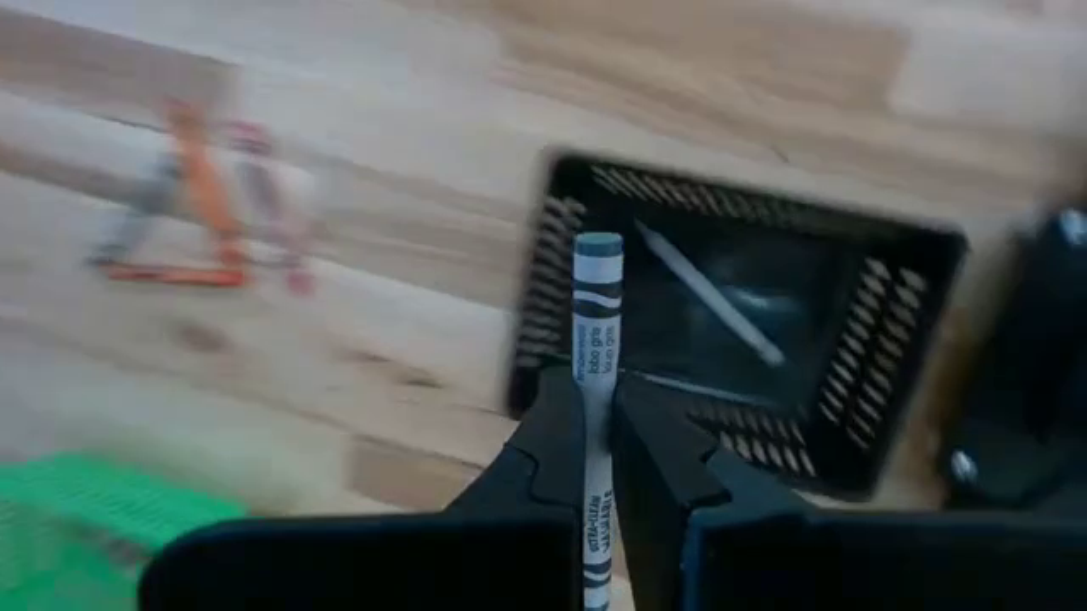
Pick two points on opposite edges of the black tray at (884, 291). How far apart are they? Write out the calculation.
Physical size ≈ 15.8 cm
Edge pixels: (522, 285), (921, 369)
Size in the image = √((921 − 522)² + (369 − 285)²) = 408 px
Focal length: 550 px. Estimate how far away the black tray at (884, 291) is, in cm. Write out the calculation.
Depth = focal length × physical size / size in the image = 550 × 15.8 / 408 = 21.3 cm
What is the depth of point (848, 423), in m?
0.239
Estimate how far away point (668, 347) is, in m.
0.269
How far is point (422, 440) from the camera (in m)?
0.307
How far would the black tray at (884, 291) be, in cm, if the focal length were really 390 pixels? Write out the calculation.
Depth = focal length × physical size / size in the image = 390 × 15.8 / 408 = 15.1 cm
